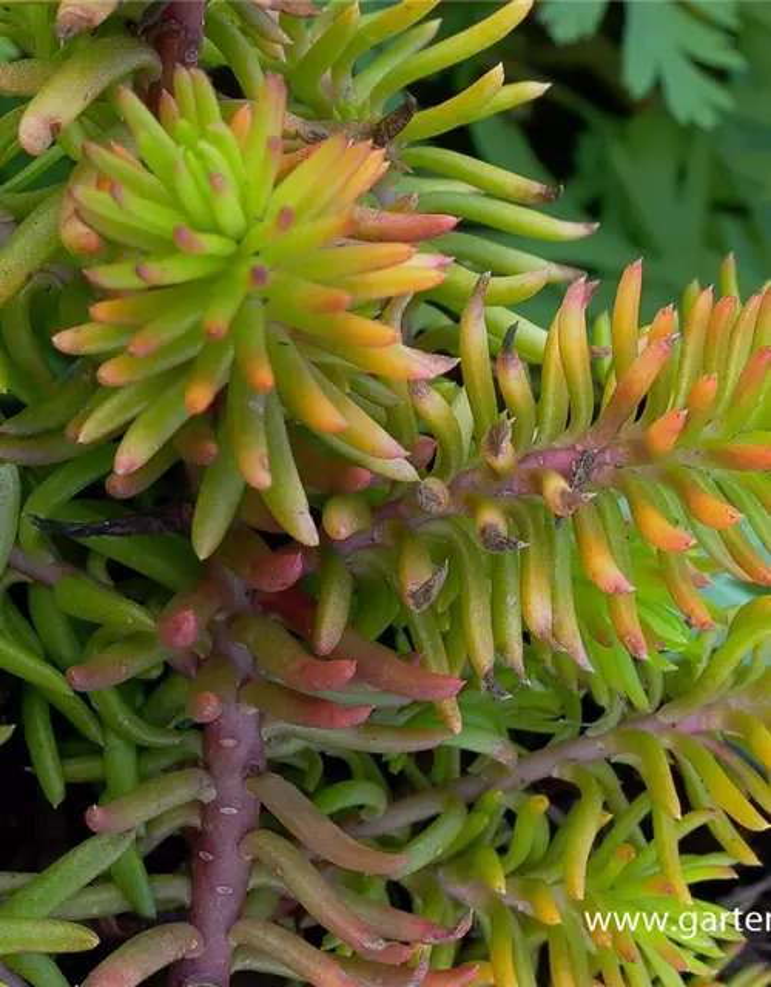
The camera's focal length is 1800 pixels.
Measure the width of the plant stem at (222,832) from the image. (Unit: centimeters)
0.5 cm.
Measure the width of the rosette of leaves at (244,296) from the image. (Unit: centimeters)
3.4 cm.
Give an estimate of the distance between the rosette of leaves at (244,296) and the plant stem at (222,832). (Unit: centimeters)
5.1 cm.
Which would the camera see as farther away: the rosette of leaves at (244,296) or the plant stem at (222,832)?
The plant stem.
